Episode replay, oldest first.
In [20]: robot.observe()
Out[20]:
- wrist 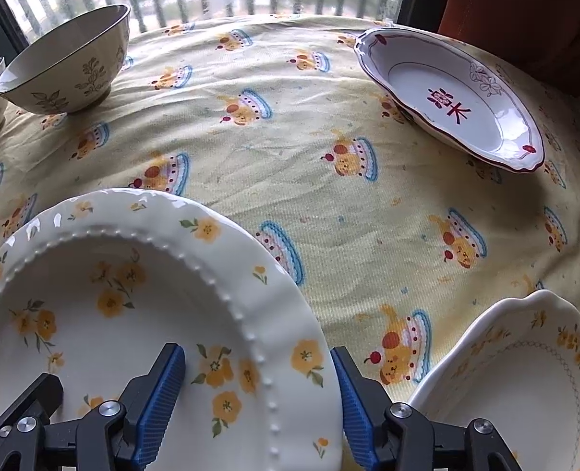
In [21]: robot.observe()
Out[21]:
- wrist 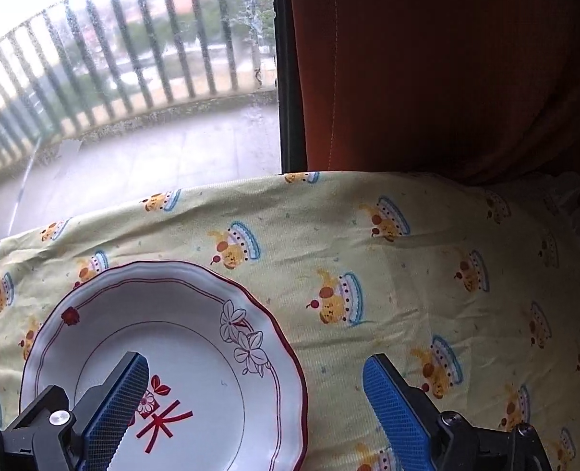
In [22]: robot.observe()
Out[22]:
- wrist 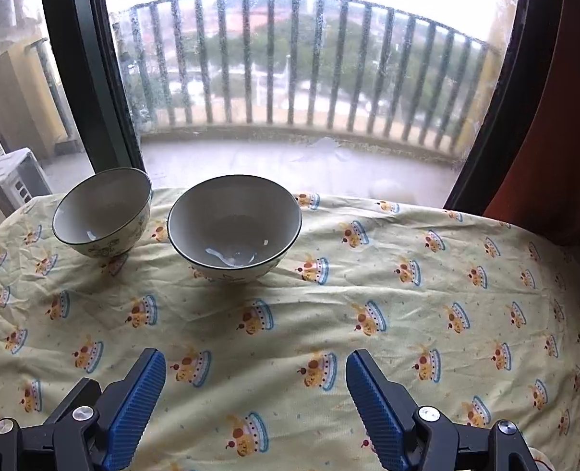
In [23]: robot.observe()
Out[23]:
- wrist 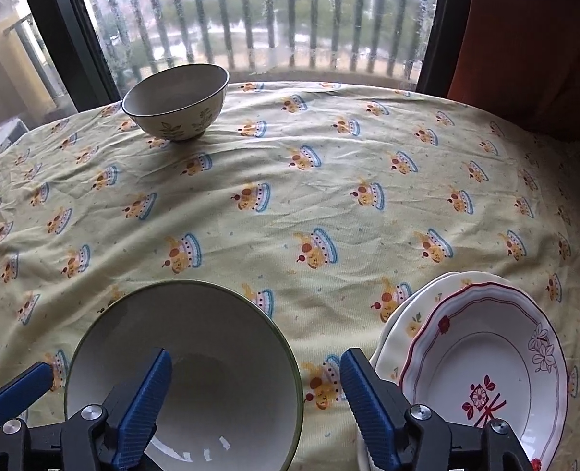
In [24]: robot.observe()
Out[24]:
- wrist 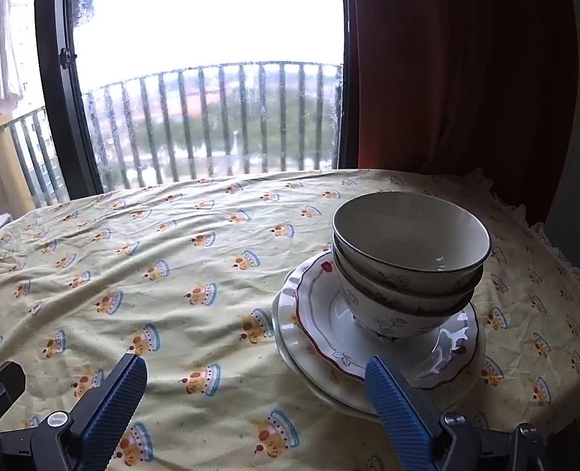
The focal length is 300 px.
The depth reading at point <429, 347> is twenty-four centimetres.
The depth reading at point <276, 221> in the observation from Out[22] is thirty centimetres.
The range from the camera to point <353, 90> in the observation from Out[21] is twenty-one centimetres.
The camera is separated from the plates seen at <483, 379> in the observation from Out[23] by seventeen centimetres.
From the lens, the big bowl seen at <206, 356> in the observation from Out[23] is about fifteen centimetres away.
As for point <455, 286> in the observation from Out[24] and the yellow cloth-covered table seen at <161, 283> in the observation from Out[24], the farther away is the yellow cloth-covered table seen at <161, 283> in the observation from Out[24].
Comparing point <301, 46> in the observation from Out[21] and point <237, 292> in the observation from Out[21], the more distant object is point <301, 46> in the observation from Out[21].
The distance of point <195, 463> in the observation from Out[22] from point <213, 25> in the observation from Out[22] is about fifty-nine centimetres.
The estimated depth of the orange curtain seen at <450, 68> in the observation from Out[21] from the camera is sixteen centimetres.
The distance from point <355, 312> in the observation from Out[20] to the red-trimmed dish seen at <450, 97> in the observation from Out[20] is twenty-two centimetres.
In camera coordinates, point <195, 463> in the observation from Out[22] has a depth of eighteen centimetres.
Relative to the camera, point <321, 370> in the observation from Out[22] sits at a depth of twenty-five centimetres.
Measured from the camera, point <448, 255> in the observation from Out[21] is twenty-one centimetres away.
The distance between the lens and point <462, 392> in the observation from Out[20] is eleven centimetres.
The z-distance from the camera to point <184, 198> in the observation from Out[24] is fifty-four centimetres.
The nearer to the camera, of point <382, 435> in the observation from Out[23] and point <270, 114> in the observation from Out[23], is point <382, 435> in the observation from Out[23].
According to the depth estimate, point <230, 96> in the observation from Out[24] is seventy-one centimetres from the camera.
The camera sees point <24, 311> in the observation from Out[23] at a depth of twenty centimetres.
